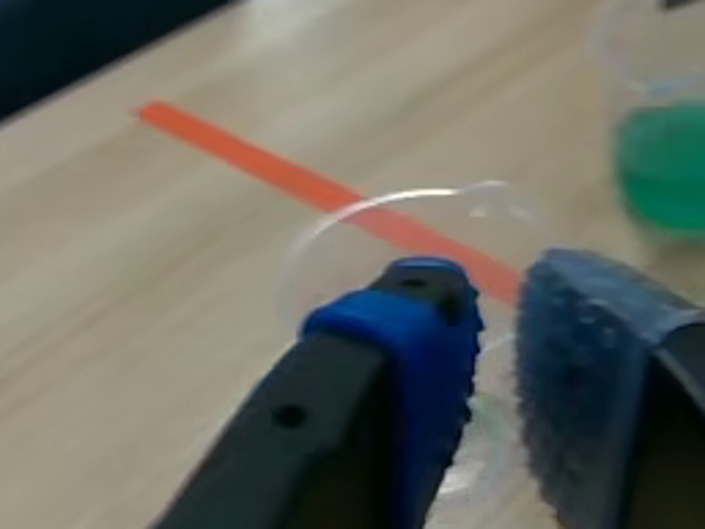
What is the distance between the camera and point x=89, y=42? Tell me briefly.

About 0.733 m.

Range to point x=418, y=171? Answer in a sentence.

I'd say 0.553 m.

point x=582, y=338 further than 0.1 m from cam

No

How much distance separates the camera from point x=97, y=442? Tell me briefly.

Somewhere near 0.440 m.

Distance of point x=242, y=17 from the lens? Tell me briefly.

0.739 m.

